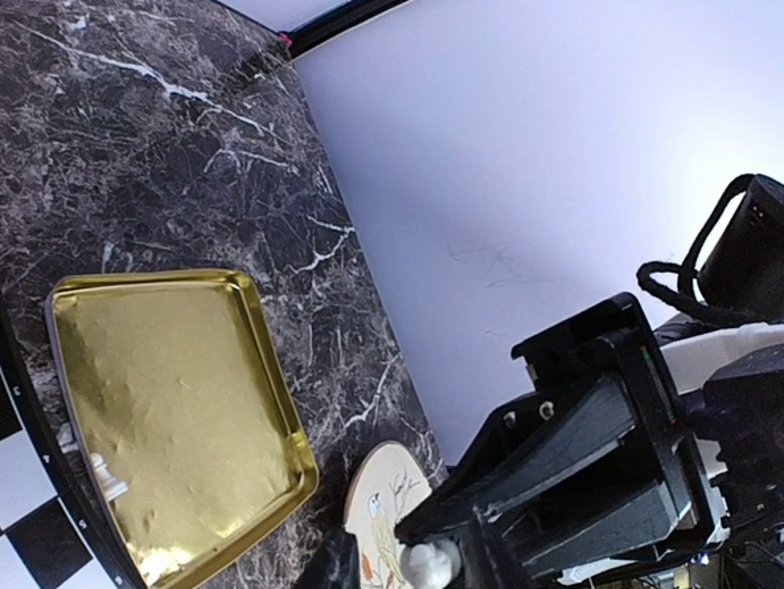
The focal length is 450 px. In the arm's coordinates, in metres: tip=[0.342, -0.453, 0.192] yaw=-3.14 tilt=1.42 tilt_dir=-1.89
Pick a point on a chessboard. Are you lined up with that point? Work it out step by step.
Chessboard: at (57, 567)
Where the gripper would land if it went straight down: (78, 547)
Gap right in the image ≈ -0.007 m
Gap up in the image ≈ -0.012 m
Image right, in the arm's axes = (cos(yaw), sin(yaw)) = (cos(-3.14), sin(-3.14)) = (-1.000, -0.002)
Image up, in the arm's axes = (-sin(yaw), cos(yaw)) = (0.002, -1.000)
Move = gap right × image right + gap up × image up = -0.007 × (-1.000, -0.002) + (-0.012) × (0.002, -1.000) = (0.007, 0.012) m
New position = tip + move = (0.342, -0.453) + (0.007, 0.012) = (0.349, -0.441) m
Distance to move = √(0.007² + 0.012²) = 0.014 m
Lined up (within 0.02 m)? 0.014 < 0.02, so yes
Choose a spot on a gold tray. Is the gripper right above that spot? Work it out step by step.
Gold tray: at (173, 387)
Where the gripper would land if it went straight down: (78, 547)
Gap right in the image ≈ 0.030 m
Gap up in the image ≈ 0.115 m
Image right, in the arm's axes = (cos(yaw), sin(yaw)) = (cos(-3.14), sin(-3.14)) = (-1.000, -0.002)
Image up, in the arm's axes = (-sin(yaw), cos(yaw)) = (0.002, -1.000)
Move = gap right × image right + gap up × image up = 0.030 × (-1.000, -0.002) + 0.115 × (0.002, -1.000) = (-0.030, -0.115) m
New position = tip + move = (0.342, -0.453) + (-0.030, -0.115) = (0.312, -0.568) m
Distance to move = √((-0.030)² + (-0.115)²) = 0.119 m
Lined up (within 0.02 m)? 0.119 ≥ 0.02, so no
